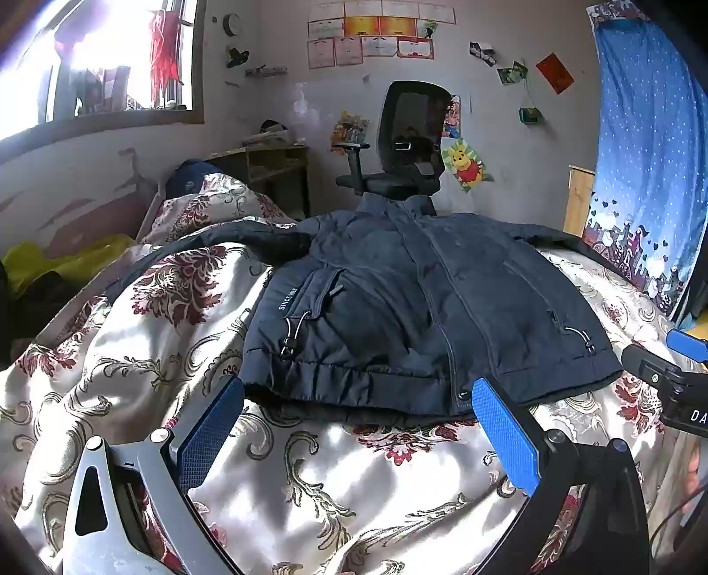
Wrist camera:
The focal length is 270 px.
Guess how far the jacket located at x=421, y=310 is from the lens. I need it in centimeters. ~37 cm
13 cm — is the spot at x=258, y=372 closer than that to the camera? Write 1 for yes and 0 for no. 0
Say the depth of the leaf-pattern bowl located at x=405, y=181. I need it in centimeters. This photo doesn't show any leaf-pattern bowl.
Locate the bedspread and estimate the distance from the camera (centimeters). x=363, y=478, 19 cm
depth of the spot at x=492, y=148
I need it in centimeters. ~167 cm
Find the black office chair and give the pixel. x=412, y=137
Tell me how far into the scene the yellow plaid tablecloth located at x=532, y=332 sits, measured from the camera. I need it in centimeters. I can't answer that: there isn't a yellow plaid tablecloth in the photo.
